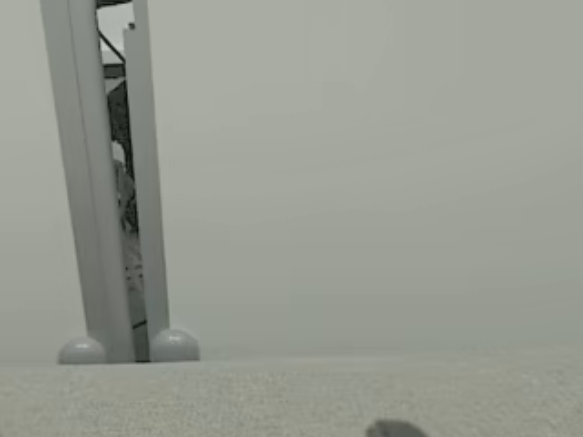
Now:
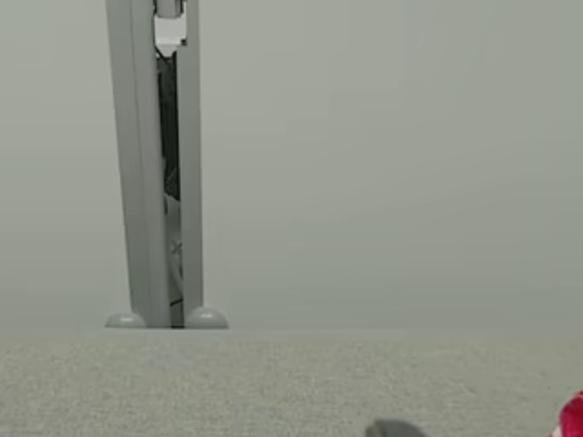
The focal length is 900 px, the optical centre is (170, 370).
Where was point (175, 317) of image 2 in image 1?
[139, 341]
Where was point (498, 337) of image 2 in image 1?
[515, 366]
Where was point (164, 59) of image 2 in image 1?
[112, 57]
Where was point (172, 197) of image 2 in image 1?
[128, 210]
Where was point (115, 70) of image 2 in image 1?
[54, 65]
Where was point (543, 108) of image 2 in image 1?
[547, 90]
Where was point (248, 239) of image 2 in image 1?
[217, 253]
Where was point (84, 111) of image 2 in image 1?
[21, 115]
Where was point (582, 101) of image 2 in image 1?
out of view
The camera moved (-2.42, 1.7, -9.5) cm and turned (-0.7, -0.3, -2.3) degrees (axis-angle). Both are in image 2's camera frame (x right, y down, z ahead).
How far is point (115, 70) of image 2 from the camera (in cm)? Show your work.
Match in image 1: (54, 65)
Lens distortion: small
Without the rotation = (54, 65) rotated by (0.7, 0.3, 2.3) degrees = (71, 49)
Shift in x = 71 - 115 = -44 px
Pixels from centre = 71 - 170 = -99 px
Depth = (focal length * move right - pixels from centre * move ahead) / shift = (900 * (-2.42) - (-99) * (-9.5)) / (-44) = (-2178 - 940.5) / (-44) = -3118.5 / (-44) = 70.9 cm
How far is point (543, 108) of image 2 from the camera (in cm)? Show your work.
Match in image 1: (547, 90)
Lens distortion: small
Without the rotation = (547, 90) rotated by (0.7, 0.3, 2.3) degrees = (565, 93)
Shift in x = 565 - 543 = 22 px
Pixels from centre = 565 - 170 = 395 px
Depth = (focal length * move right - pixels from centre * move ahead) / shift = (900 * (-2.42) - 395 * (-9.5)) / 22 = (-2178 - (-3752.5)) / 22 = 1574.5 / 22 = 71.6 cm
